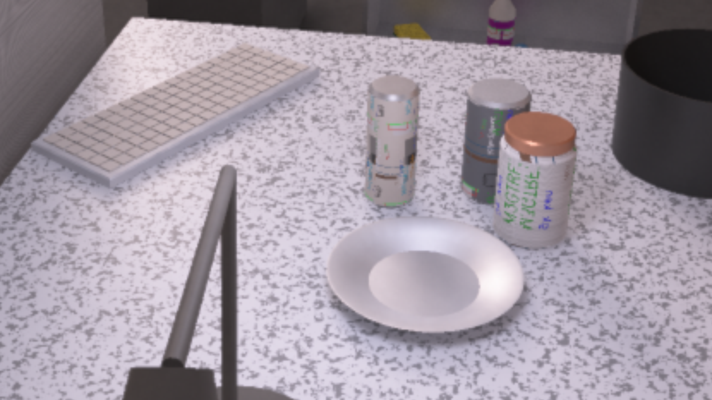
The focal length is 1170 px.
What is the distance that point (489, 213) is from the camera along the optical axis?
1232 millimetres

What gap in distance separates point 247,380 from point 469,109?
38.2 cm

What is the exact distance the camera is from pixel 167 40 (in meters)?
1.583

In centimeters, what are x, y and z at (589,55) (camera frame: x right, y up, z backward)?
(31.5, 19.4, -157.1)

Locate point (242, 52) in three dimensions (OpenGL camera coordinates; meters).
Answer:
(-0.148, 0.193, -1.519)

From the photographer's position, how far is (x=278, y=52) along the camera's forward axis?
5.112ft

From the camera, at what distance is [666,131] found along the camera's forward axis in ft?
4.087

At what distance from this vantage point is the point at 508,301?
1.075m

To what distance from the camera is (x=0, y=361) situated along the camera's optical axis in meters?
1.013

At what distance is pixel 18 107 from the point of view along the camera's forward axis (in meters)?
1.396

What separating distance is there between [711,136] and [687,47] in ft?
0.637

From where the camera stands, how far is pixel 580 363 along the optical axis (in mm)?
1032

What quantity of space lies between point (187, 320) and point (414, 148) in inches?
24.77

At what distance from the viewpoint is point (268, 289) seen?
111.0 centimetres

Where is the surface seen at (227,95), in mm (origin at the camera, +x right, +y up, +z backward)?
(-156, 127, -1411)
